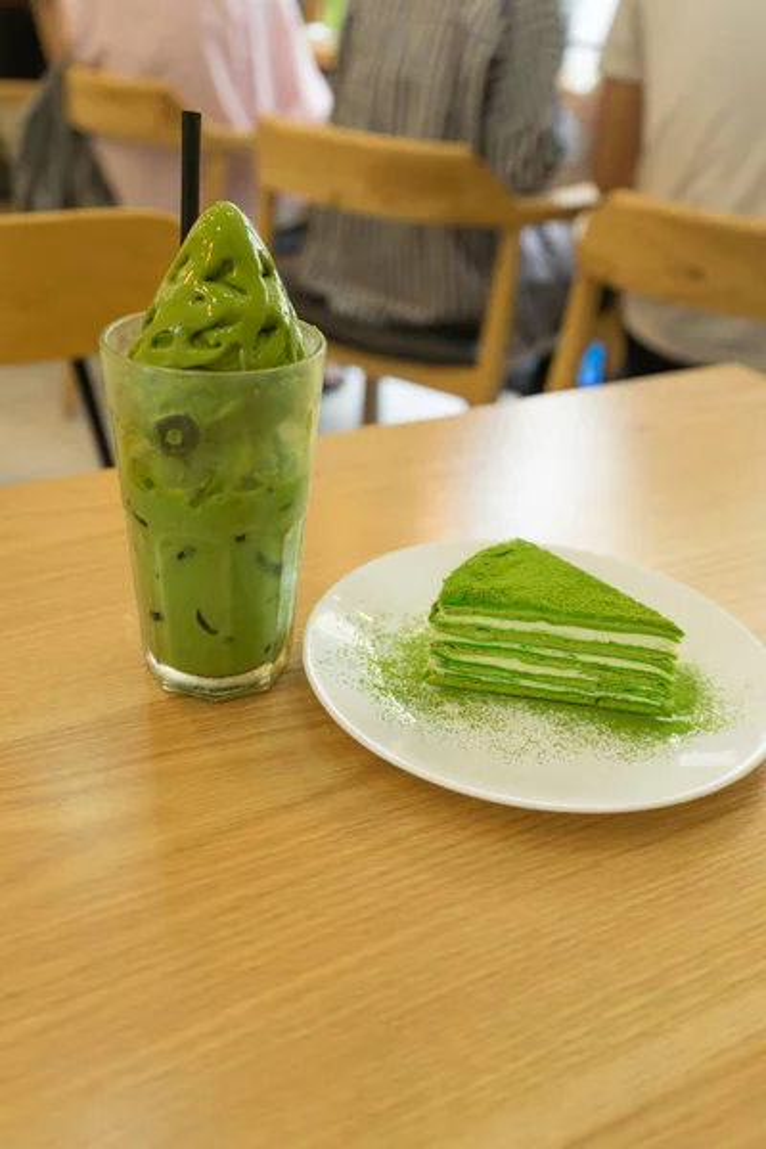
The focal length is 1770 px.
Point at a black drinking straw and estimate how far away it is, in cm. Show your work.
Pixel: (190, 169)
Endpoints: (182, 242), (192, 112)
Apparent size = sqrt((192 - 182)**2 + (242 - 112)**2) = 130 px
True size ~ 5.9 cm
Distance = focal length * true size / apparent size = 1770 * 5.9 / 130 = 80.3 cm
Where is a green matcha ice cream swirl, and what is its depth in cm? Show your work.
Pixel: (221, 303)
Endpoints: (203, 370), (244, 215)
Apparent size = sqrt((244 - 203)**2 + (370 - 215)**2) = 160 px
True size ~ 7.0 cm
Distance = focal length * true size / apparent size = 1770 * 7.0 / 160 = 77.4 cm
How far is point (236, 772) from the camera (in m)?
0.771
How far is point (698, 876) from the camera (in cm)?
73.4
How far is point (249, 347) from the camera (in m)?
0.768
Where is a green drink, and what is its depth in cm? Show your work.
Pixel: (217, 458)
Endpoints: (213, 696), (217, 205)
Apparent size = sqrt((217 - 213)**2 + (696 - 205)**2) = 491 px
True size ~ 21.7 cm
Distance = focal length * true size / apparent size = 1770 * 21.7 / 491 = 78.2 cm
